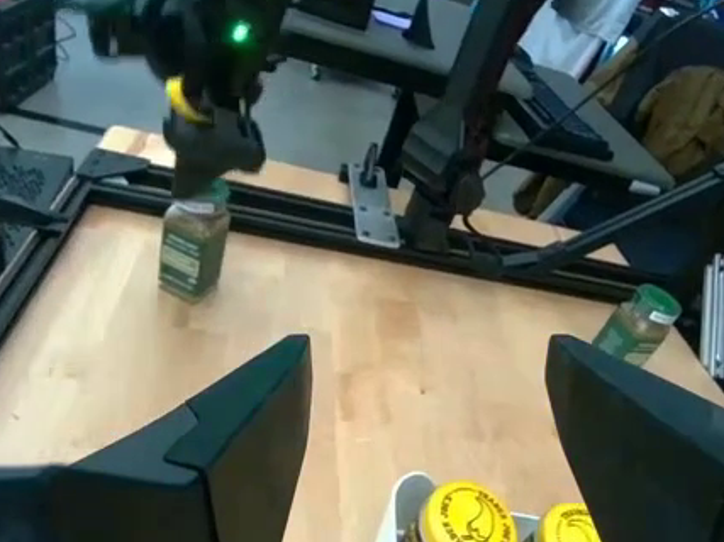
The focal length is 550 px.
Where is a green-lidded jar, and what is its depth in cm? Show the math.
Location: (195, 217)
Endpoints: (163, 236), (224, 242)
Span in the image = sqrt((224 - 163)^2 + (242 - 236)^2) = 61 px
Real span ≈ 5.0 cm
Depth = focal length * real span / span in the image = 550 * 5.0 / 61 = 45.1 cm
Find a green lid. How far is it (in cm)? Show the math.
Location: (651, 300)
Endpoints: (636, 291), (676, 317)
Span in the image = sqrt((676 - 636)^2 + (317 - 291)^2) = 48 px
Real span ≈ 4.4 cm
Depth = focal length * real span / span in the image = 550 * 4.4 / 48 = 50.4 cm
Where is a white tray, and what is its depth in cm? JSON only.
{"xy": [414, 486], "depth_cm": 32.3}
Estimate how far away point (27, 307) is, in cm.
43.3
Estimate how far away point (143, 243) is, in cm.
53.5
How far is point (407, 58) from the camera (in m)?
0.841
